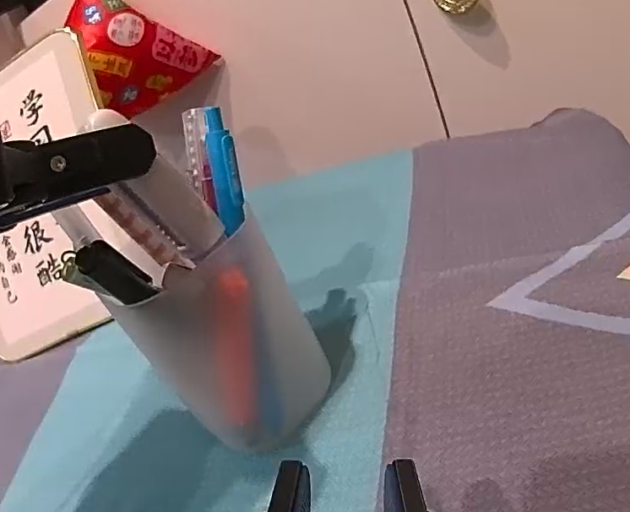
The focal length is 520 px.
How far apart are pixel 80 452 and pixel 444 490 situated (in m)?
0.218

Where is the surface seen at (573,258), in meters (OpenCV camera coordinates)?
(0.132, -0.002, 0.244)

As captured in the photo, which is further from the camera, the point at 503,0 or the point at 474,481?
the point at 503,0

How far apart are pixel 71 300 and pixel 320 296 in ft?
0.712

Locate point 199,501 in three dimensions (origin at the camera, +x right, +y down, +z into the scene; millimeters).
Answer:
(-54, 109, 213)

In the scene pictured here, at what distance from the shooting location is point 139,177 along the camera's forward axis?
16.5 centimetres

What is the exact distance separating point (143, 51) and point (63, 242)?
0.899ft

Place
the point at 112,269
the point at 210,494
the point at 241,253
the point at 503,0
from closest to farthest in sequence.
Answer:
the point at 112,269, the point at 241,253, the point at 210,494, the point at 503,0

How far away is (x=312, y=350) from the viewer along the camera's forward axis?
23.2 cm

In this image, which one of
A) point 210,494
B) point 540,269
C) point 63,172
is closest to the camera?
point 63,172

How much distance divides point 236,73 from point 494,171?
0.386 metres

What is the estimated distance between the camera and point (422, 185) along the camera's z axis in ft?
1.211

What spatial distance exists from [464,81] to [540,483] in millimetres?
487

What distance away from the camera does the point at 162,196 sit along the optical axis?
17.3 cm

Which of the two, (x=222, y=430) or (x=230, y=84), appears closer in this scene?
(x=222, y=430)

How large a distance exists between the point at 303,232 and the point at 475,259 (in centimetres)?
14.1

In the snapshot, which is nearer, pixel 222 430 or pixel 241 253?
pixel 241 253

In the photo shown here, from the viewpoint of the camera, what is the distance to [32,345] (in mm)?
398

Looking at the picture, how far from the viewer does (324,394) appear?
23.6 cm

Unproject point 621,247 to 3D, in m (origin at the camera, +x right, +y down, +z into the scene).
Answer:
(0.157, -0.009, 0.236)

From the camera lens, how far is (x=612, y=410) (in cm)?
16.9

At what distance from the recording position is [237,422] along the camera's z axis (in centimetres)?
21.2

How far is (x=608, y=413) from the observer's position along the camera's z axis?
0.555 feet
